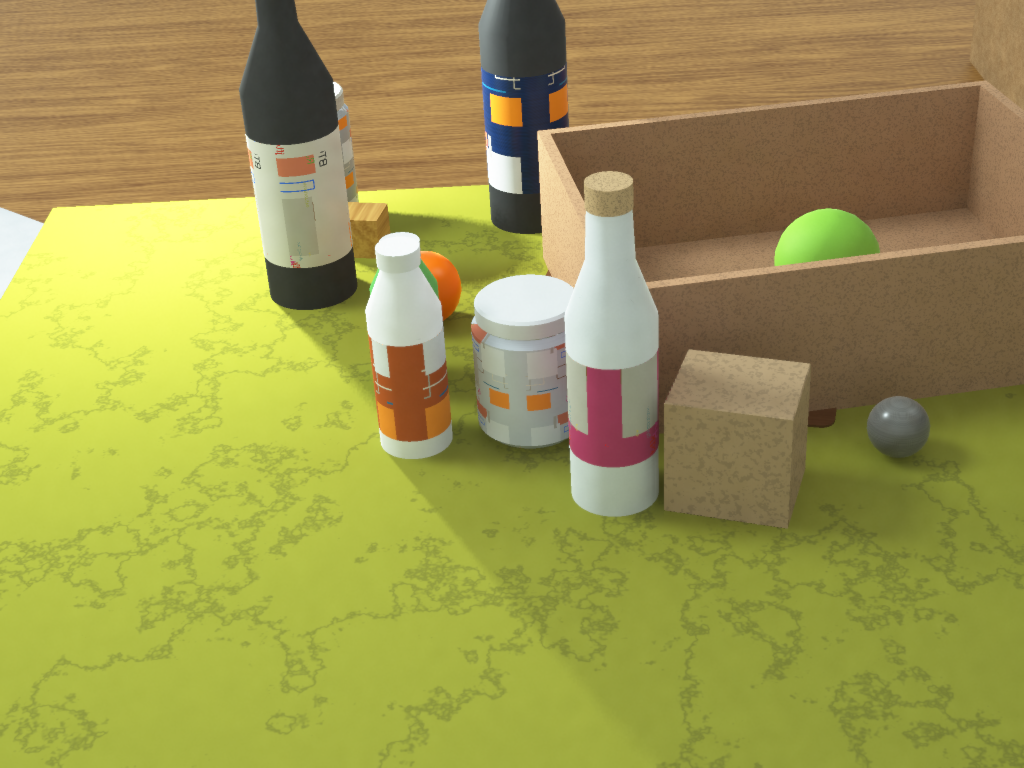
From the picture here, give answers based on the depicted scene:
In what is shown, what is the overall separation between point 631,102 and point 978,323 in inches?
118.30

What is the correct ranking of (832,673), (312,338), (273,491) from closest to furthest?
1. (832,673)
2. (273,491)
3. (312,338)

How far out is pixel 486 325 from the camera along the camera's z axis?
3.475ft

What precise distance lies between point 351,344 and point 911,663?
544 mm

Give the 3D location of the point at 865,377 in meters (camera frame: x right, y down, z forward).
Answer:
(0.257, -0.005, 1.115)

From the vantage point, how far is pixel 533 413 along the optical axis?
1.077 meters

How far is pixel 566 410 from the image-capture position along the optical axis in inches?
42.77

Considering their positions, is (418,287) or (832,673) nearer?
(832,673)

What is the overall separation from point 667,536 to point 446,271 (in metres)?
0.338

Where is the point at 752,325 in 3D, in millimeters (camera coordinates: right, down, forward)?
(169, -41, 1077)

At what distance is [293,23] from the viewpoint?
1201 millimetres

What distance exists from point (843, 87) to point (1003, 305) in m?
3.072

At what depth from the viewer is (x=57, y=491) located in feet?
3.571

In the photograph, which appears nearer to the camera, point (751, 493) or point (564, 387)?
point (751, 493)

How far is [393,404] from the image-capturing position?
1078 millimetres

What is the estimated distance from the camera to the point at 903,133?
4.417 feet

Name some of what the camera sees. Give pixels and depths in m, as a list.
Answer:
- bottle [408, 354]: 1.055 m
- box [736, 437]: 0.982 m

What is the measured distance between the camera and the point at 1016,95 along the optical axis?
3770 mm
